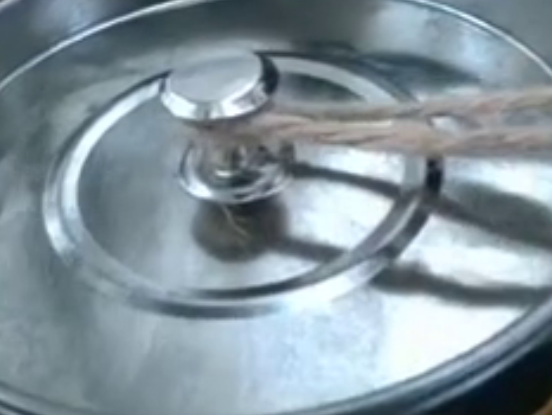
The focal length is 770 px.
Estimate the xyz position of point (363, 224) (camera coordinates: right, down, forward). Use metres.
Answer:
(0.009, 0.002, 0.078)

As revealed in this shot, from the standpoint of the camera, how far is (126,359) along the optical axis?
0.228ft

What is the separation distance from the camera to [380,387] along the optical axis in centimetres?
6.1

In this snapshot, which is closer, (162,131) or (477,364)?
(477,364)

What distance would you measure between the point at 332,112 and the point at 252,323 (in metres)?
0.027

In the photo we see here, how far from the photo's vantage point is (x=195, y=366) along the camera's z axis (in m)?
0.069

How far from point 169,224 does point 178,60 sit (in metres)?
0.031

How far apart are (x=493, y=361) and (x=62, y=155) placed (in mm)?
55

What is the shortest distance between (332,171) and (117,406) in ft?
0.112

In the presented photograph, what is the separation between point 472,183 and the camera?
0.081 m

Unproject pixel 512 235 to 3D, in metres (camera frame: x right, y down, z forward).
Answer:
(0.022, 0.003, 0.075)

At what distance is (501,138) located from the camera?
0.079 metres

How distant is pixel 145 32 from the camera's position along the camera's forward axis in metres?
0.107

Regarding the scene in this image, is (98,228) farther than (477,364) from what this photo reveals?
Yes

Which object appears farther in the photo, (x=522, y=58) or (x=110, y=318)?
(x=522, y=58)

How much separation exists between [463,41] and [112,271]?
51 millimetres

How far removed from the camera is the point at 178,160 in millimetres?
87

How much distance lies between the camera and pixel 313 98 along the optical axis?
3.63 inches

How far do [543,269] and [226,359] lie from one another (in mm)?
30

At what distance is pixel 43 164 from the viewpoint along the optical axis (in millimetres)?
92

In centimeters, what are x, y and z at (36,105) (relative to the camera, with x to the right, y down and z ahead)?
(-3.1, -1.3, 10.0)
